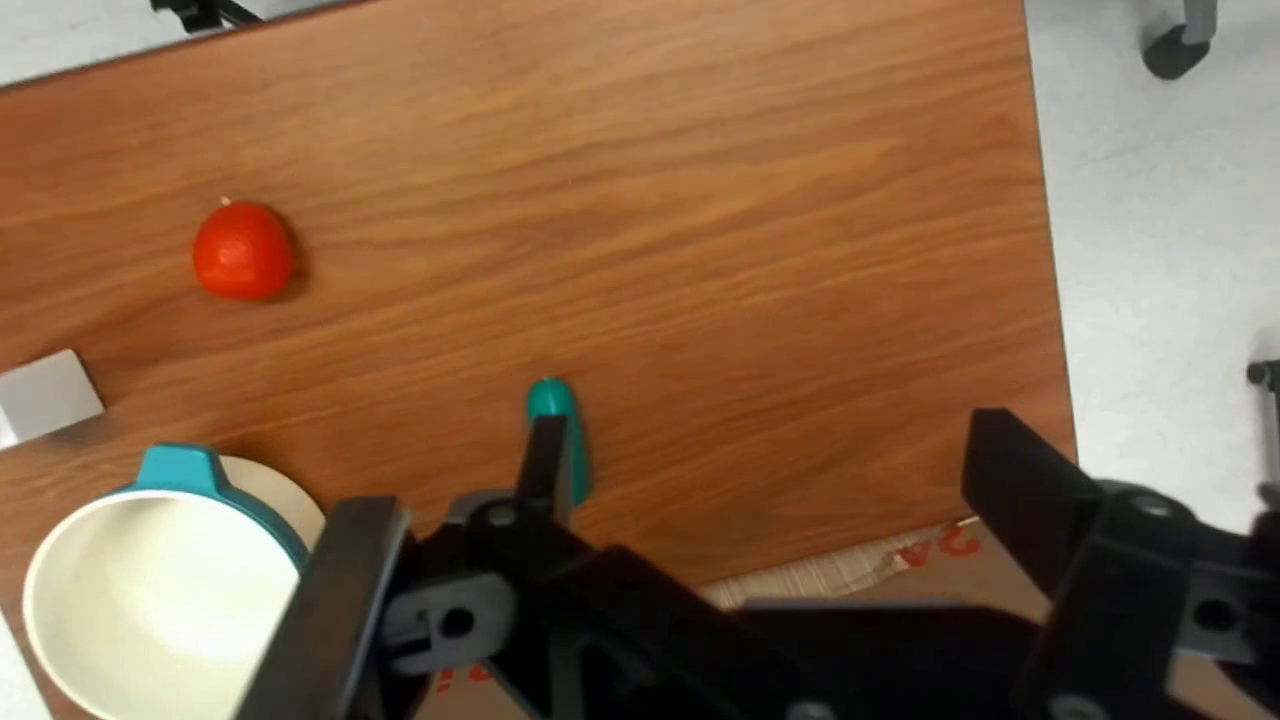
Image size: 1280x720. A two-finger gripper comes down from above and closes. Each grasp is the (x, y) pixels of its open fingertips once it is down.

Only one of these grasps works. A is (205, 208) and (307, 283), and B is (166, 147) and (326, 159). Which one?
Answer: A

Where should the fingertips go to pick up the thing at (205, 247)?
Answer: [[237, 180], [265, 316]]

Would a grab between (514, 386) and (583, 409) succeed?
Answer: Yes

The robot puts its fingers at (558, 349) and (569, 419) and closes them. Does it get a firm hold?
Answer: Yes

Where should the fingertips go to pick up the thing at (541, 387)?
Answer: [[543, 355], [554, 417]]

